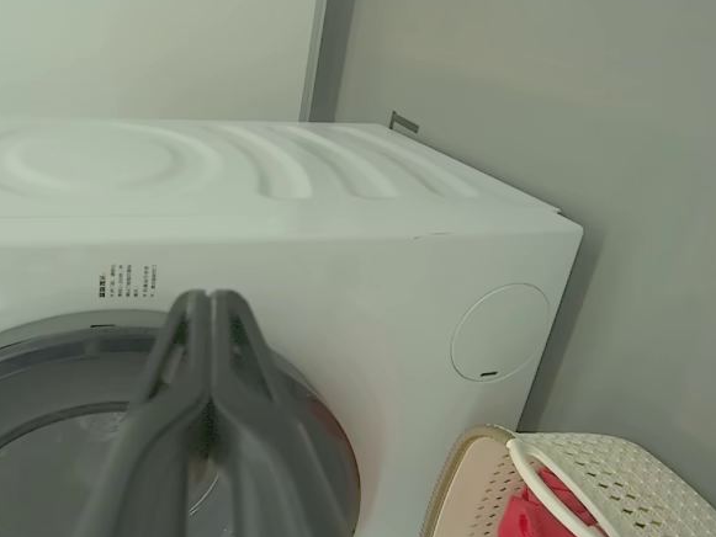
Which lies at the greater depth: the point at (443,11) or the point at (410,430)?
the point at (443,11)
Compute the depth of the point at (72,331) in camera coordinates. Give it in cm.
41.4 centimetres
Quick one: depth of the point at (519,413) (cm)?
59.3 centimetres
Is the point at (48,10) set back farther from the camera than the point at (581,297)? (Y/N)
Y
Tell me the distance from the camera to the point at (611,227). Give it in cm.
57.8 centimetres
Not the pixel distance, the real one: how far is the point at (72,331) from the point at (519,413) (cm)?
39.9 centimetres
